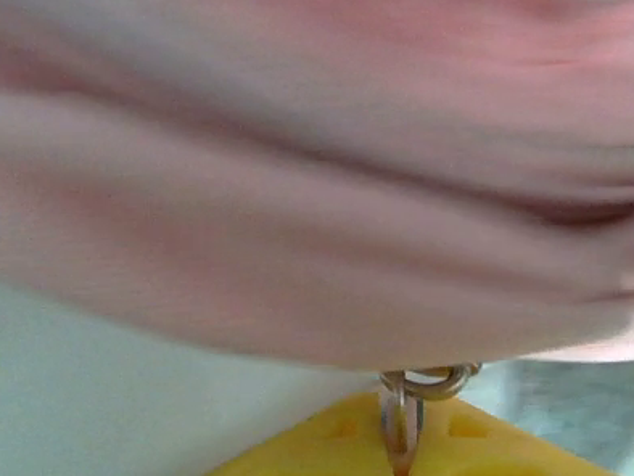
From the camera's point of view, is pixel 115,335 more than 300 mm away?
No.
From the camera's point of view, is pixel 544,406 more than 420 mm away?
No.
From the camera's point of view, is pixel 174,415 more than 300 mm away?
No.
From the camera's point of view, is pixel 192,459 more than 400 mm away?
No.
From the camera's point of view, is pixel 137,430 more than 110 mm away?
Yes.
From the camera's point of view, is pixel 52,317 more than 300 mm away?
No.
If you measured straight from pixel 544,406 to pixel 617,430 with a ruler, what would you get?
Roughly 34 mm.
